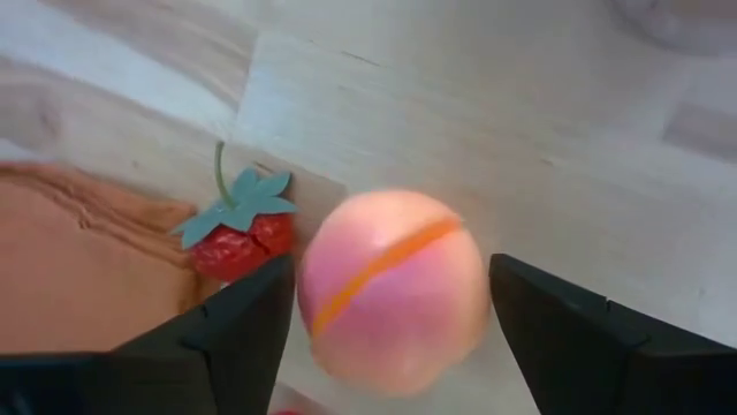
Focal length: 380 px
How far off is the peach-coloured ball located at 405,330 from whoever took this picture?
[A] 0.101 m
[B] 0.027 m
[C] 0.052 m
[A]
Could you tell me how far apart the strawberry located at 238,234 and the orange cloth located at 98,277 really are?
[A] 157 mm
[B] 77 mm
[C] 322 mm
[B]
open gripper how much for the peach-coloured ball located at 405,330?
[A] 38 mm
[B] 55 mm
[B]
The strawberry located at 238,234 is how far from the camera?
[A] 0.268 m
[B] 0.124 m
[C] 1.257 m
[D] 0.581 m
[B]
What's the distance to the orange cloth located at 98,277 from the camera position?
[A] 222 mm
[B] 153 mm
[B]
